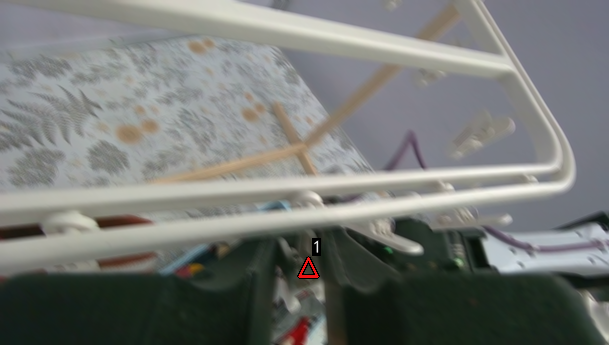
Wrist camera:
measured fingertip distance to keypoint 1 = 29mm
